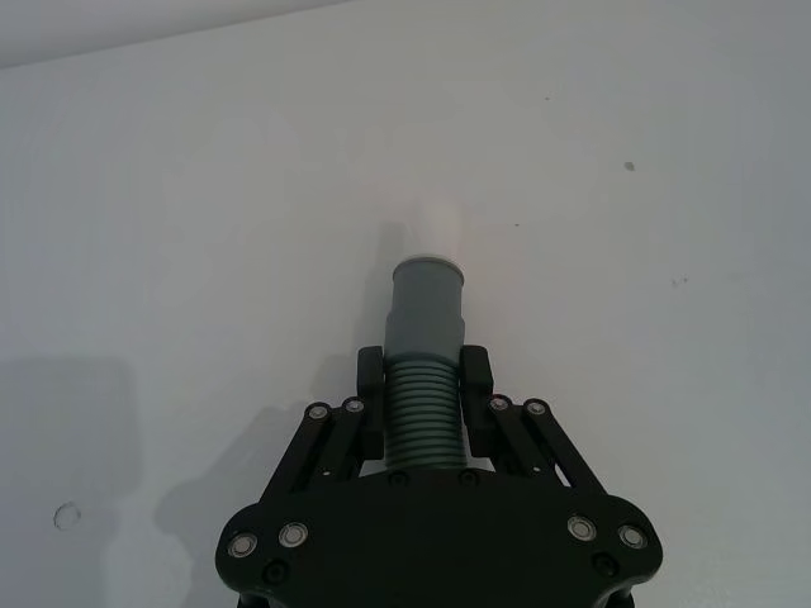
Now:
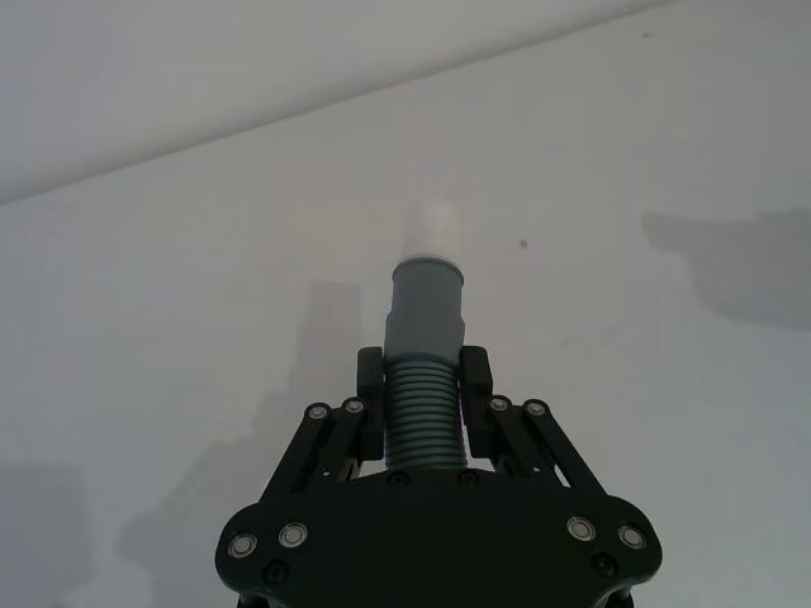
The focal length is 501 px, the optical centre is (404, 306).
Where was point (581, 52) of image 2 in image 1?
out of view
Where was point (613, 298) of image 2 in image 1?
[731, 240]
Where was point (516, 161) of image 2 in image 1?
[623, 74]
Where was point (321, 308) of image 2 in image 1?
[389, 211]
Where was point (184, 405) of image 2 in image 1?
[227, 301]
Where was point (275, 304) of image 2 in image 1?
[337, 201]
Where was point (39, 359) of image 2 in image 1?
[70, 231]
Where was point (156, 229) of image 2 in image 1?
[207, 105]
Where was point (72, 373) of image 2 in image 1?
[105, 250]
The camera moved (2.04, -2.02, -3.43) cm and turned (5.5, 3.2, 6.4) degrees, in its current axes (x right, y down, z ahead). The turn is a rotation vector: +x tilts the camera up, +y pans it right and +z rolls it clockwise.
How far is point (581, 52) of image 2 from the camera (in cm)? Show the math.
Same point in image 1: out of view, so can't triangulate
Depth by eye ≈ 44.2 cm
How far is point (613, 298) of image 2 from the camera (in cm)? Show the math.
Same point in image 1: (731, 240)
Lens distortion: small
With the camera's turn undone = (731, 240) rotated by (-5.5, -3.2, -6.4) degrees = (683, 257)
Disparity in x = 683 - 613 = 70 px
Pixels from centre = 683 - 404 = 279 px
Depth = (focal length · move right - pixels from centre · move ahead) / disparity = (501 · 2.04 - 279 · (-3.43)) / 70 = (1022.04 - (-956.97)) / 70 = 1979.01 / 70 = 28.3 cm
